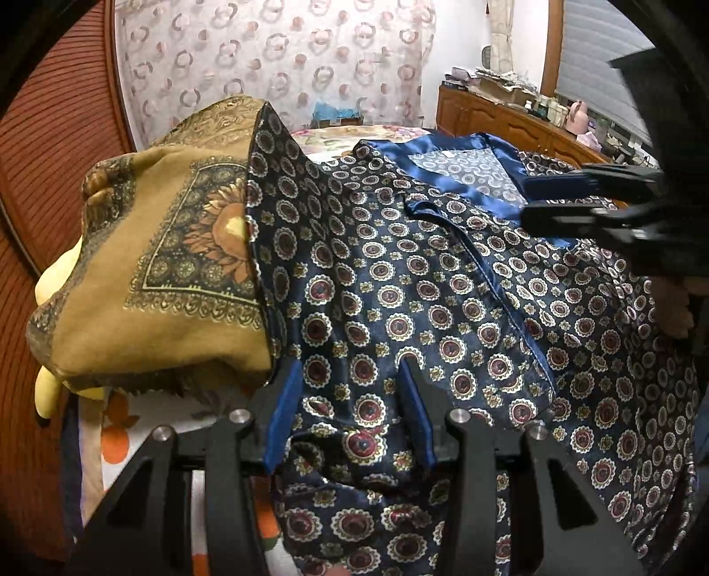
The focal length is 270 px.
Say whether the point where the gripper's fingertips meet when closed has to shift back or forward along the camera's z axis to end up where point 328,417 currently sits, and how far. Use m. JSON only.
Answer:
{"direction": "back", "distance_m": 0.022}

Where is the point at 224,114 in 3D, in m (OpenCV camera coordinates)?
(-0.131, -0.187, 0.213)

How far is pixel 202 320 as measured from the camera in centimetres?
9.9

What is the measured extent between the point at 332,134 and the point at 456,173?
3.675ft

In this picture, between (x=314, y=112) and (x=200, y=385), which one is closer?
(x=200, y=385)

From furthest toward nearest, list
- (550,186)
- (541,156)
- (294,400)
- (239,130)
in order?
(541,156) → (239,130) → (550,186) → (294,400)

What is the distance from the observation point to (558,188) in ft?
0.435

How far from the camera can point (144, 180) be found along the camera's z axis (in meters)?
0.143

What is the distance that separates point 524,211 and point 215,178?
0.163m

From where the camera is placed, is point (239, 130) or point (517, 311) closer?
point (517, 311)

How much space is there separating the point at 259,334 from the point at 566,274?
20.8 cm

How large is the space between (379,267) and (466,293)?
5.7 cm

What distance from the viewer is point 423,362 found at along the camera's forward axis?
0.425 ft

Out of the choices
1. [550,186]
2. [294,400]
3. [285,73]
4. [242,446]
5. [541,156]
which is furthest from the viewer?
[285,73]

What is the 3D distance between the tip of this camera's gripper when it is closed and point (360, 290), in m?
0.046

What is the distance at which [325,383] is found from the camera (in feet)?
0.393

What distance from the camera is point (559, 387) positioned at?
10.6 cm

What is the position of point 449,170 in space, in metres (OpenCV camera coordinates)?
(0.108, -0.136, 0.263)

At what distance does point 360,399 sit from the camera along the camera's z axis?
11.9cm

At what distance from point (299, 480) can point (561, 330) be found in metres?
0.164

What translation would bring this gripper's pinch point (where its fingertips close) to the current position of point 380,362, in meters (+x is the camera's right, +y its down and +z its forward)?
(0.015, -0.001, 0.000)

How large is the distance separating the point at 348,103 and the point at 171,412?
2.127m

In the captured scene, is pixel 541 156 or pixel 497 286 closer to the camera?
pixel 497 286

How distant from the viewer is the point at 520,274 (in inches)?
6.38

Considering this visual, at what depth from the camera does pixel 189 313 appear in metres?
0.098

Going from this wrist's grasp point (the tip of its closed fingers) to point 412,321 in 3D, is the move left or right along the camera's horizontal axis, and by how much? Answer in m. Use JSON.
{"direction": "right", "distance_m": 0.034}

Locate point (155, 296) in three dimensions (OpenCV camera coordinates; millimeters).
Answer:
(-86, 1, 96)
